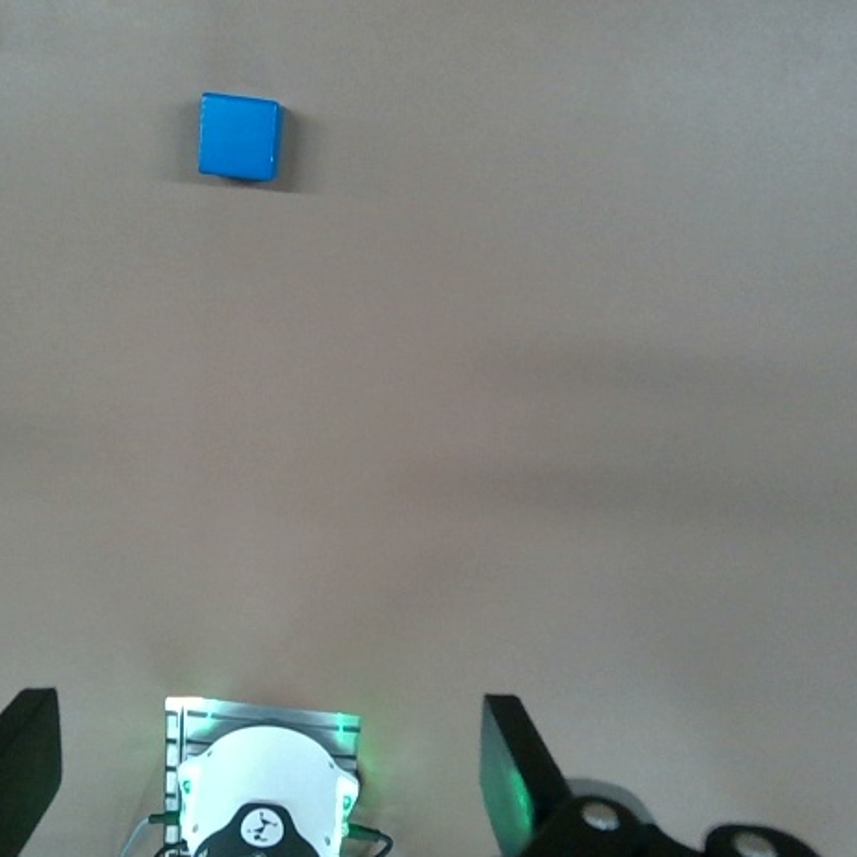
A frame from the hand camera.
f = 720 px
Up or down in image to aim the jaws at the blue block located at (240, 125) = Up.
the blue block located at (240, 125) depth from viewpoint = 18 inches.
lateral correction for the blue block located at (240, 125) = Left.
